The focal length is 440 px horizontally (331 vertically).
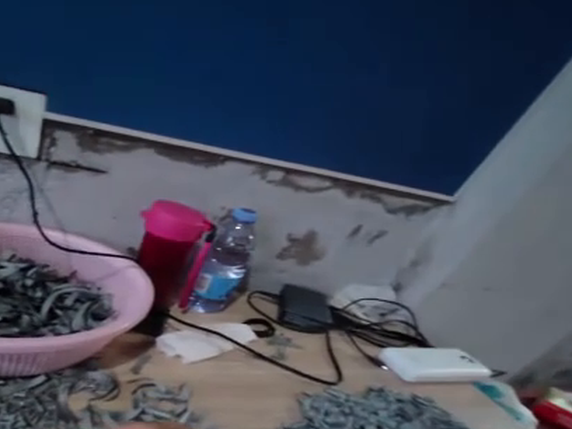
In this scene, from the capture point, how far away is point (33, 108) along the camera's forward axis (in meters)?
0.47

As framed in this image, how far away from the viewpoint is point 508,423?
59.2 centimetres

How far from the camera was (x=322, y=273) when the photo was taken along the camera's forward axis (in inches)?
30.99

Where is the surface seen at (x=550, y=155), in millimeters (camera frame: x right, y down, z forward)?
(327, -87, 727)

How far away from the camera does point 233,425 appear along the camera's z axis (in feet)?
1.26

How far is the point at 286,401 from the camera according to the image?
17.90 inches

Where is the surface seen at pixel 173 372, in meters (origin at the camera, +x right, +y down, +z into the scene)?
(-0.116, 0.224, 0.435)

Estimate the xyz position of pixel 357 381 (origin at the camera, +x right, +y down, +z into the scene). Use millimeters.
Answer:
(94, 281, 560)

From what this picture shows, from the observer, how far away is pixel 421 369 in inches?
23.90

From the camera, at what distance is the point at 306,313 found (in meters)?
0.66

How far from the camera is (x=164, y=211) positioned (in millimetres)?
511

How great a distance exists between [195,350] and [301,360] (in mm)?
154

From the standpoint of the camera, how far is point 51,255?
1.675ft
